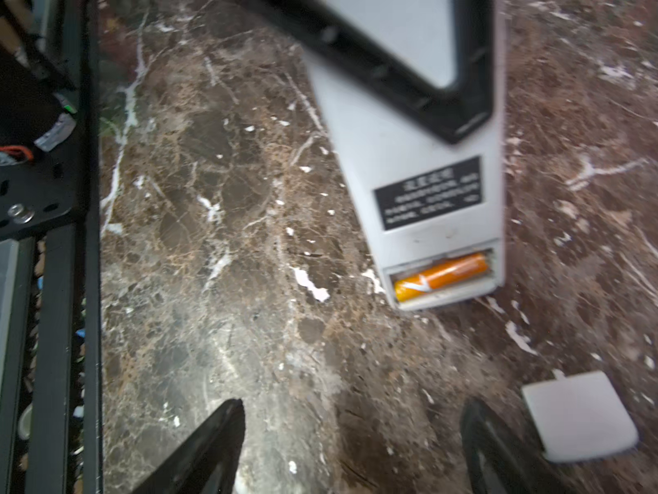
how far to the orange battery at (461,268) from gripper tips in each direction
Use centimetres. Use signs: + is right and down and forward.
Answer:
[4.9, -3.0, 4.2]
